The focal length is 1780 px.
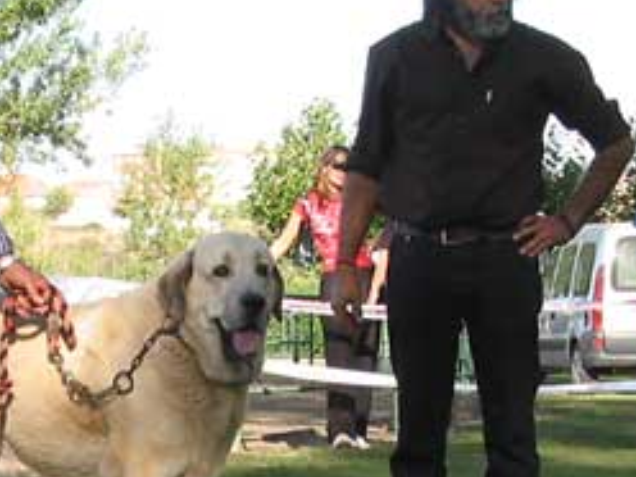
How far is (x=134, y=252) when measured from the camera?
33173 millimetres

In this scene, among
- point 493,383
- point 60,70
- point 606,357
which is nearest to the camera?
point 493,383

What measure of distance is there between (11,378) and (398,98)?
5.33 feet

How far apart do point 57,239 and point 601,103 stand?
35.3 m

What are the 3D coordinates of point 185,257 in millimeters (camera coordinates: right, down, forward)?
(-446, 65, 6022)

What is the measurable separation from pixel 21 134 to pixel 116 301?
2282cm

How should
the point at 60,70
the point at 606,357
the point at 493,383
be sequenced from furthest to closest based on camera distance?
the point at 60,70 → the point at 606,357 → the point at 493,383

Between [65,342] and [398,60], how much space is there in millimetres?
1456

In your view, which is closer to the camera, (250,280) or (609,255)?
(250,280)

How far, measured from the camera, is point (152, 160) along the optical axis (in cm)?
3688

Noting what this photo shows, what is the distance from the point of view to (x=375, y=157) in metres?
5.90

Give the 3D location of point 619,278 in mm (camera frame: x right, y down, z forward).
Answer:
(3980, 525, 23466)

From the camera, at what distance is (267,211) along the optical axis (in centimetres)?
3426

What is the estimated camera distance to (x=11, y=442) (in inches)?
238

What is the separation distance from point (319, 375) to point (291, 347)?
27.3 feet

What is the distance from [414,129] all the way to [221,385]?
107 cm

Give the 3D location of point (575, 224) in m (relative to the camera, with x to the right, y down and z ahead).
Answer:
(0.81, -0.04, 5.62)

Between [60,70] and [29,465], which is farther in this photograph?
[60,70]

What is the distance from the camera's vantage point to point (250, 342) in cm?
589

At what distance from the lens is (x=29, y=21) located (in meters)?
27.4

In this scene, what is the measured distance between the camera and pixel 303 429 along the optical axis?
14.2 m

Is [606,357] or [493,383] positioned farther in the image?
[606,357]

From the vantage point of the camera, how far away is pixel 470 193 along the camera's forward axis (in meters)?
5.63
